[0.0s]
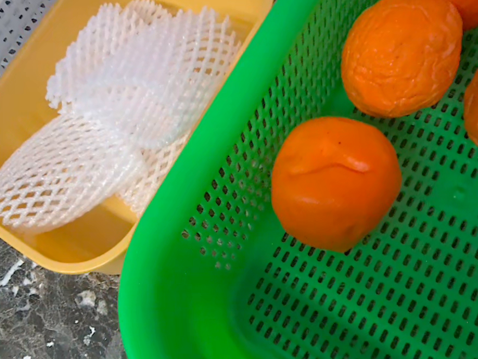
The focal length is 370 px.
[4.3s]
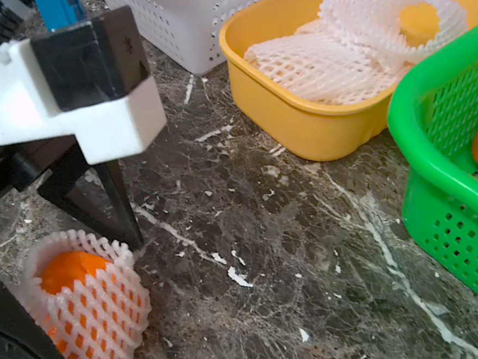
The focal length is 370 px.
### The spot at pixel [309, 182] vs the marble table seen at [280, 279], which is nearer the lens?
Going with the marble table seen at [280, 279].

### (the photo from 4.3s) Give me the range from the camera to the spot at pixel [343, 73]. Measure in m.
Looks like 0.318 m.

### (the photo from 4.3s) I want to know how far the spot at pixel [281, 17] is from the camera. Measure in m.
Somewhere near 0.390 m.

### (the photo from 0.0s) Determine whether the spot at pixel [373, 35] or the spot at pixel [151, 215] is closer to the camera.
The spot at pixel [151, 215] sits closer.

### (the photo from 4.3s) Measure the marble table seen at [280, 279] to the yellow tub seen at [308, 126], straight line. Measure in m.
I get 0.113 m.

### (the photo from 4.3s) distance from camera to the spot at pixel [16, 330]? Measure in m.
About 0.141 m.

